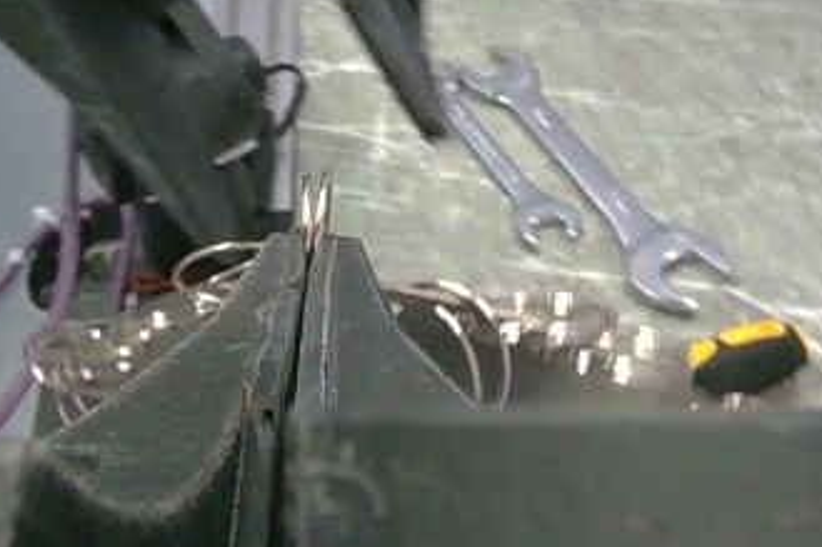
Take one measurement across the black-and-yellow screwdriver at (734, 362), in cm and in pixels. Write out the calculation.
Real size ≈ 5.1 cm
Endpoints: (691, 373), (804, 345)
Apparent size = √((804 - 691)² + (373 - 345)²) = 116 px
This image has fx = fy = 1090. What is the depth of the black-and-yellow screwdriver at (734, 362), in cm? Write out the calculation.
Distance = focal length · real size / apparent size = 1090 · 5.1 / 116 = 47.9 cm
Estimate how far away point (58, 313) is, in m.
0.555
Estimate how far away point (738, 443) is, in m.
0.034
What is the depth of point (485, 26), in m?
0.707
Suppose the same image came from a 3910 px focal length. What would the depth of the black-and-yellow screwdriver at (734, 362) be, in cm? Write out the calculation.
Distance = focal length · real size / apparent size = 3910 · 5.1 / 116 = 171.9 cm
